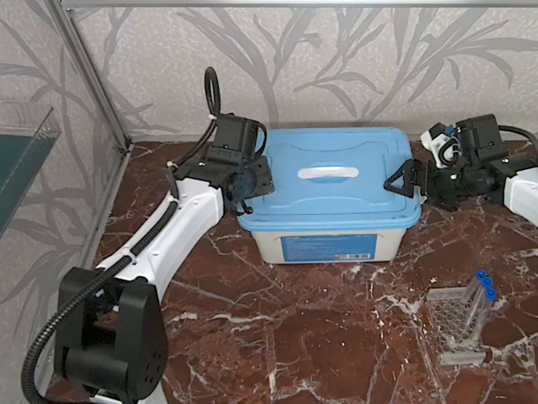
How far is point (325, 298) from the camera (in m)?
0.964
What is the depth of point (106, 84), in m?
1.137
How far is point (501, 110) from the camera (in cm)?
123.4
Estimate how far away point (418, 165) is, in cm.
85.7
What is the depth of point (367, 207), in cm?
88.2
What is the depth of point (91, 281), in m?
0.461
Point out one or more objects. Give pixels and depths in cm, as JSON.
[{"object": "clear plastic test tube rack", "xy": [459, 319], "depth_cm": 91.1}, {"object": "test tube blue cap", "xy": [486, 283], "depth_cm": 80.4}]
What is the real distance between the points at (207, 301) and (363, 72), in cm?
60.6
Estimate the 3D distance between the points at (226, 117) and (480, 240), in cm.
62.2
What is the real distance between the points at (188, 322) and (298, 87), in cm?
57.8
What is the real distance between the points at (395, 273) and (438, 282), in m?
0.088
